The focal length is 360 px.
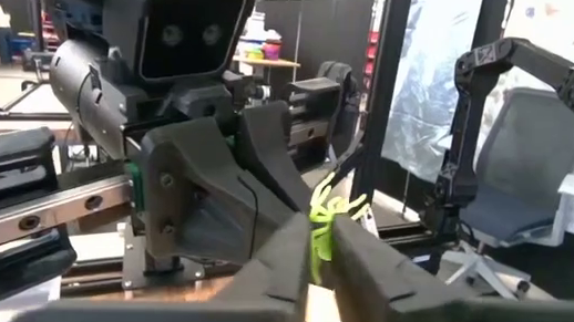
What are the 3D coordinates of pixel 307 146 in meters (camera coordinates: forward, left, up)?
(0.227, -0.013, 0.009)

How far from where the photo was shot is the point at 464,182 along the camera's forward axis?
780 mm

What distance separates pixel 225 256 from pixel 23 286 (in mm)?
74

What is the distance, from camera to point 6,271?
130mm

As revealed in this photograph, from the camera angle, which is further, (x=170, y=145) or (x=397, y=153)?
(x=397, y=153)

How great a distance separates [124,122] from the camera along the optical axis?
0.156 m

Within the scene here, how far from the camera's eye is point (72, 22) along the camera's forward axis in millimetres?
183

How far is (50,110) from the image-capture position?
1557 millimetres

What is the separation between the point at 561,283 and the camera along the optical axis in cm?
174.2

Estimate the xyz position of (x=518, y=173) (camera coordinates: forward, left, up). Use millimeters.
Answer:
(1877, -1224, -65)

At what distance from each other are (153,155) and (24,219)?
4.7 cm

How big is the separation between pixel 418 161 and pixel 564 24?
44.50 inches

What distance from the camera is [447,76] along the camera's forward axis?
7.604 ft

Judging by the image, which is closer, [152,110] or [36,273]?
[36,273]

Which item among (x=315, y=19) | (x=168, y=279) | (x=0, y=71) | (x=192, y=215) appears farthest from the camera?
(x=0, y=71)

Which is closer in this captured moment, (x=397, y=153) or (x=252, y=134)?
(x=252, y=134)

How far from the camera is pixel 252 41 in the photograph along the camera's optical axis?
421.1 centimetres

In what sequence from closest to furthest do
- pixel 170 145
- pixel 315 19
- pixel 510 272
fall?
pixel 170 145, pixel 510 272, pixel 315 19

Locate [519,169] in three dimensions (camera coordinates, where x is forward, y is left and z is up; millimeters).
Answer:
(1879, -1230, -47)

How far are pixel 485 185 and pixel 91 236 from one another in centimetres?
204.3

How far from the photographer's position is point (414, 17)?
2570 mm

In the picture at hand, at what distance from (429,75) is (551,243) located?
4.260ft

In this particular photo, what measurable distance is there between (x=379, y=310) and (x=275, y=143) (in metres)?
0.105
